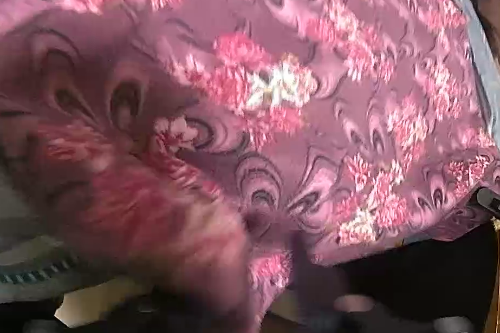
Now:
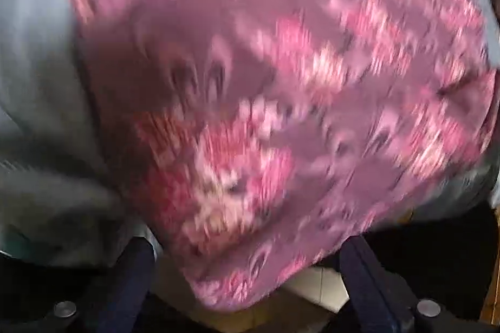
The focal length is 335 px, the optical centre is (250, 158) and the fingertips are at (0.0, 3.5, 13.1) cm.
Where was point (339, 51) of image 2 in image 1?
[304, 62]
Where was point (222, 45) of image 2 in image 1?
[136, 62]
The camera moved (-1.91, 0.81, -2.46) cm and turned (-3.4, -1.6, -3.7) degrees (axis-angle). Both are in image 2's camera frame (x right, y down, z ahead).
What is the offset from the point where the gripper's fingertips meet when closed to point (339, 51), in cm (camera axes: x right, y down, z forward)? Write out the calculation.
Same point in image 1: (304, 62)
Lens distortion: too large to triangulate
Estimated depth ≈ 16.0 cm
Right of the camera ≈ 4.5 cm
Down from the camera ≈ -5.4 cm
From the fingertips = (right, down, depth) − fingertips = (4.5, -5.4, 16.0) − (0.0, 3.5, 13.1) = (4.5, -8.9, 2.9) cm
If I closed now, would that point be between the fingertips? no
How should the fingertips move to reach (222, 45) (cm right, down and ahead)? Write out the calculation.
Same point in image 1: (136, 62)
Lens distortion: large, but it mostly cancels out here
Without the rotation = (136, 62) rotated by (3.4, 1.6, 3.7) degrees = (151, 34)
Shift in x = 151 − 222 = -71 px
Pixels from centre = 151 − 250 = -99 px
Depth = (focal length × move right − pixels from centre × move ahead) / shift = (335 × (-1.91) − (-99) × (-2.46)) / (-71) = (-639.85 − 243.54) / (-71) = -883.39 / (-71) = 12.4 cm
Right of the camera ≈ -1.1 cm
Down from the camera ≈ -4.4 cm
From the fingertips = (right, down, depth) − fingertips = (-1.1, -4.4, 12.4) − (0.0, 3.5, 13.1) = (-1.1, -7.9, -0.7) cm
If I closed now, would that point be between the fingertips? no
